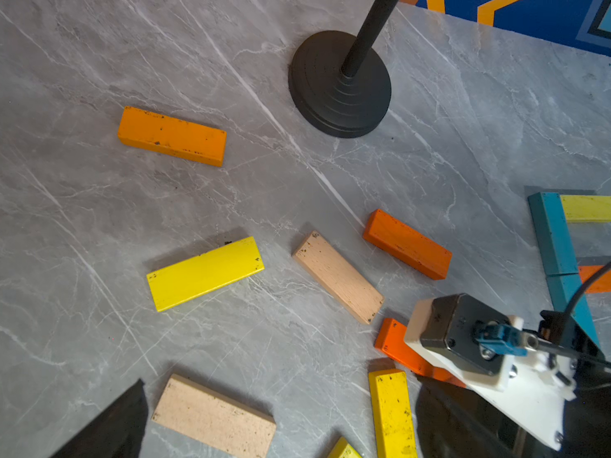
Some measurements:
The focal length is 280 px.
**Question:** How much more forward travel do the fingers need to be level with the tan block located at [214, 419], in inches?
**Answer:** Around 2.6 inches to go.

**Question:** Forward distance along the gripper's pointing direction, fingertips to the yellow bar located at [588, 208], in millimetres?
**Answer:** That'd be 254 millimetres.

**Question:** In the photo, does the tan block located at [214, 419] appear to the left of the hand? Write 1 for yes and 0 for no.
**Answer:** 1

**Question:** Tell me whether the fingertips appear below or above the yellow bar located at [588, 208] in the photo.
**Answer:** The fingertips appear below the yellow bar located at [588, 208] in the photo.

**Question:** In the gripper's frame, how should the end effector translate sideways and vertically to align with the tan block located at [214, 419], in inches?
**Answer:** To line the gripper up with the tan block located at [214, 419] in its own frame, it should move 2.0 inches left and 4.5 inches down.

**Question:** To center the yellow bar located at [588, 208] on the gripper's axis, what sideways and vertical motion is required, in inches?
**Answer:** To center the yellow bar located at [588, 208] on the tool axis, the gripper moves 14.5 inches right and 1.1 inches down.

